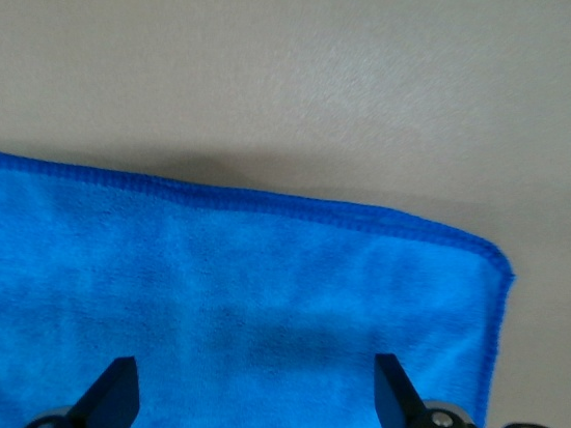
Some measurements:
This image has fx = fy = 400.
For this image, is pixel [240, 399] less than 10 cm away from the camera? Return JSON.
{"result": false}
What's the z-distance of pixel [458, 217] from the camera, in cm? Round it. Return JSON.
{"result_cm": 18}
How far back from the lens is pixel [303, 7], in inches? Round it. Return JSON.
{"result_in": 6}
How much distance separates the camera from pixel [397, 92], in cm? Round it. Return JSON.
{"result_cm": 17}
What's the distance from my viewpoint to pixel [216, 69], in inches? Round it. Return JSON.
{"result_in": 7}
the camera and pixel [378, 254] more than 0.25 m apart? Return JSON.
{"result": false}
